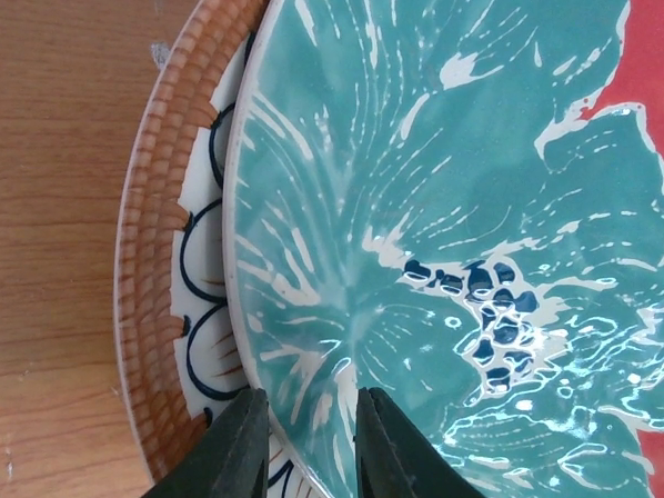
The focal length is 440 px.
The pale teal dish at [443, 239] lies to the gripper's right.
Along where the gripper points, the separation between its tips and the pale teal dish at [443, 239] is 31 mm.
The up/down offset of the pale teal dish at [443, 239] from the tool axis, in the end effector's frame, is 29 mm up.
